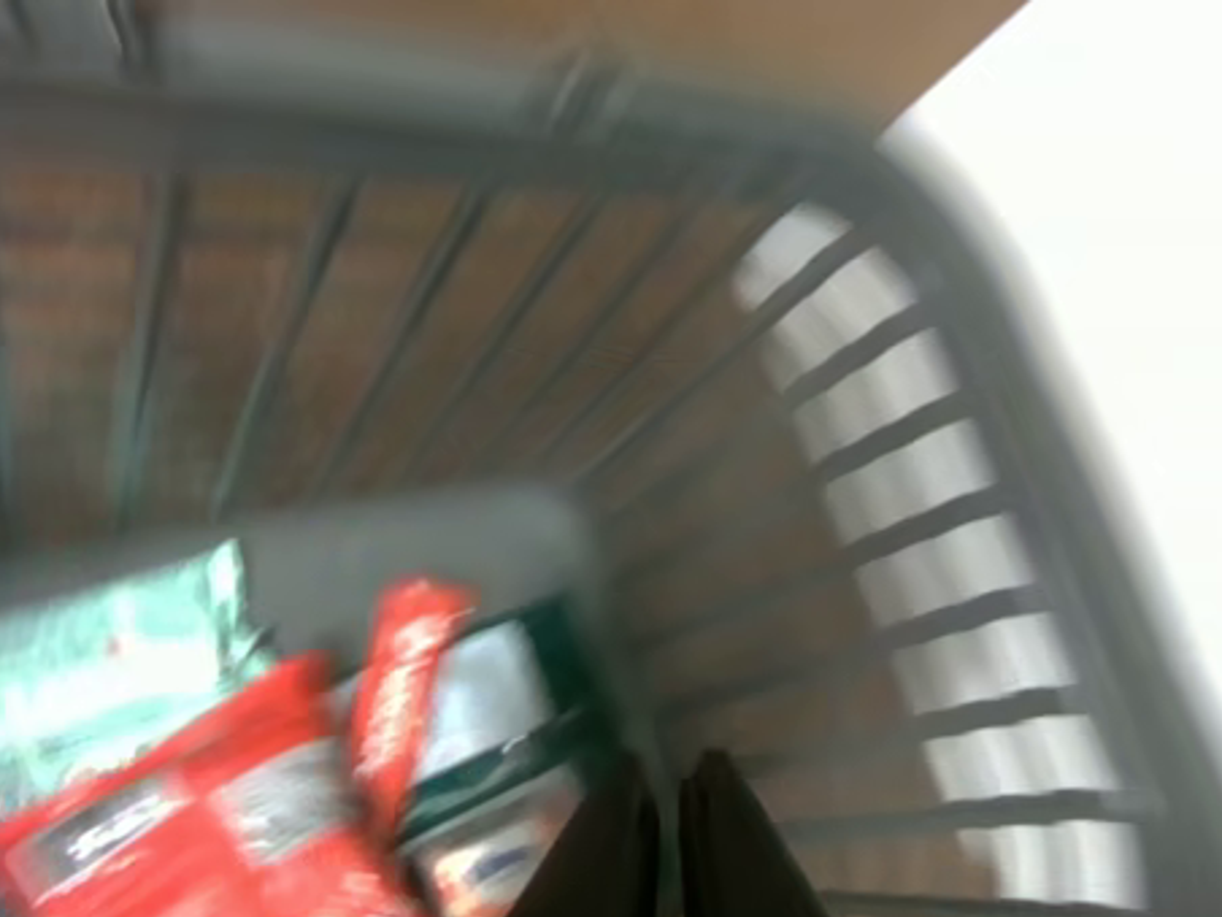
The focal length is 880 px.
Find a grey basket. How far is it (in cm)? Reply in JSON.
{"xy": [241, 274], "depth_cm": 22.4}
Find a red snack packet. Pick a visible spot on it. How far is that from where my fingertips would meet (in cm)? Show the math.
Where the fingertips would meet: pixel (653, 799), depth ≈ 9.5 cm
Red snack packet: pixel (423, 607), depth ≈ 38.3 cm
Ahead = object depth - fingertip depth = 38.3 - 9.5 = 28.8 cm
Right of the fingertips ≈ -10.3 cm
Down from the fingertips ≈ 1.8 cm
Distance = sqrt(ahead^2 + right^2 + down^2) = sqrt(28.8^2 + (-10.3)^2 + 1.8^2) = 30.6 cm
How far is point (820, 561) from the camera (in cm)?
35.5
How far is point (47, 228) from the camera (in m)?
0.188
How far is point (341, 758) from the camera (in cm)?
34.3
